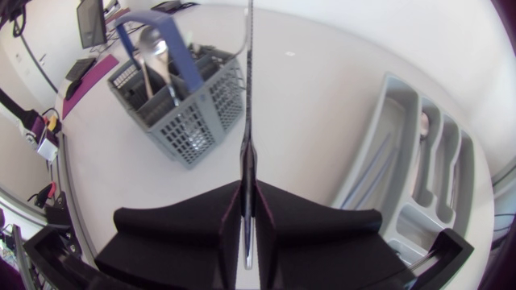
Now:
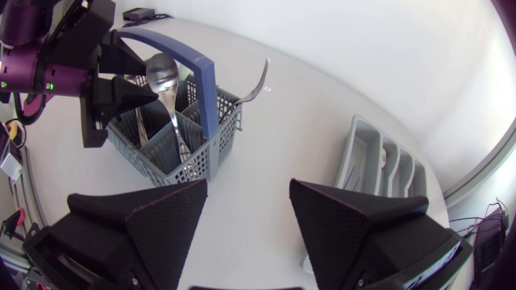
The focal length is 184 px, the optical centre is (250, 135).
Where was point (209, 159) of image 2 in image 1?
[203, 117]
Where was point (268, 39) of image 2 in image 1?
[293, 8]
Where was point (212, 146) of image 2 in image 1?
[200, 101]
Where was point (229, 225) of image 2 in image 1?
hidden
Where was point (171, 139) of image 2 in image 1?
[169, 101]
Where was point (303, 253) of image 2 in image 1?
hidden
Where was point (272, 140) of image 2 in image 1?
[291, 104]
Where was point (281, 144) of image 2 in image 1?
[301, 107]
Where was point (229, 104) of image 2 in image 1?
[227, 64]
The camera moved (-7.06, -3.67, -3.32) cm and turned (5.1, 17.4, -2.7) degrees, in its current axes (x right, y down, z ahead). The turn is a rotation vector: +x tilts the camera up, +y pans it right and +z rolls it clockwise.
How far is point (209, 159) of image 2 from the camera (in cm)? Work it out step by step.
Same point in image 1: (203, 117)
Lens distortion: small
Corrected for the turn = (203, 117) rotated by (-5.1, -17.4, 2.7) degrees = (137, 128)
Parallax in x = 137 - 209 = -72 px
Pixels from centre = 137 - 250 = -113 px
Depth = (focal length × move right - pixels from centre × move ahead) / parallax = (184 × (-7.06) - (-113) × (-3.32)) / (-72) = (-1299.04 - 375.16) / (-72) = -1674.2 / (-72) = 23.3 cm
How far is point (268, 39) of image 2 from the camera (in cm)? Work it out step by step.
Same point in image 1: (293, 8)
Lens distortion: too large to triangulate
Estimated depth ≈ 66.0 cm
